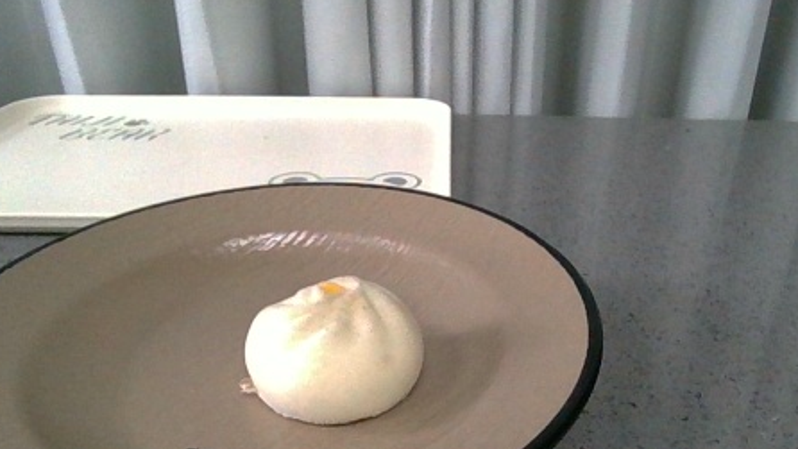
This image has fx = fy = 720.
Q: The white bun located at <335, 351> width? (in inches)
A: 2.4
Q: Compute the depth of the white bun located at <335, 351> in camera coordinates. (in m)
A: 0.226
